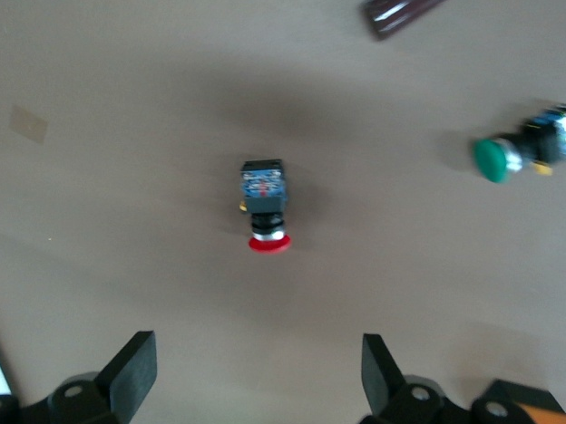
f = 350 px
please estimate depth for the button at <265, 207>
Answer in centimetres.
Depth: 29.7 centimetres.

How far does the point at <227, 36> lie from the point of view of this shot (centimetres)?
The camera is 26.6 centimetres from the point at <227, 36>.

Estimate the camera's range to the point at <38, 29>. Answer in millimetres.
Maybe 268 millimetres.

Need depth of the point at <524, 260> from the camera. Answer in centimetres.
Looks like 34.2 centimetres.

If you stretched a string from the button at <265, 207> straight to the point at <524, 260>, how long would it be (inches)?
My estimate is 10.3 inches.

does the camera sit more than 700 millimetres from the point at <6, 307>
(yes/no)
no

